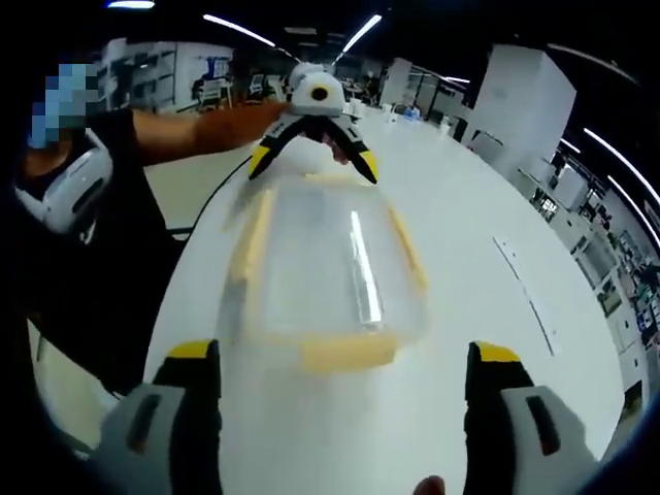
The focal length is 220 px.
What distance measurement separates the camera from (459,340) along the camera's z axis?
0.219m

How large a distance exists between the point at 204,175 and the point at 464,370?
2483 mm

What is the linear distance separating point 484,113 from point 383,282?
3.461m

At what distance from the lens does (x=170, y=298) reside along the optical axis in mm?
189

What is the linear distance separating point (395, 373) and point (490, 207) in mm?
572

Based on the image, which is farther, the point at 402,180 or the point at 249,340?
the point at 402,180

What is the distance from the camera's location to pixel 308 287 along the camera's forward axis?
0.793ft

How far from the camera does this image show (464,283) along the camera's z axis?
0.290 meters

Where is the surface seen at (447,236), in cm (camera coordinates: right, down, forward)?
(19.5, -2.6, 36.6)

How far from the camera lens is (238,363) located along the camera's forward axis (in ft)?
0.544

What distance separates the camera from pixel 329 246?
292 millimetres

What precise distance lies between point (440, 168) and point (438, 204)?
301mm

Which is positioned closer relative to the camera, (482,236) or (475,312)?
(475,312)

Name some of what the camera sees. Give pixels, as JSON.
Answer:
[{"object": "clear lid", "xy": [320, 258]}]

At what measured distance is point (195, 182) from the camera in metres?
1.776

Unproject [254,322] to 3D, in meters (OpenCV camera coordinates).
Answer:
(-0.087, 0.072, 0.199)

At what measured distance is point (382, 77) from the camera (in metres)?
4.597

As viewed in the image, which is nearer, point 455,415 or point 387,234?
point 455,415
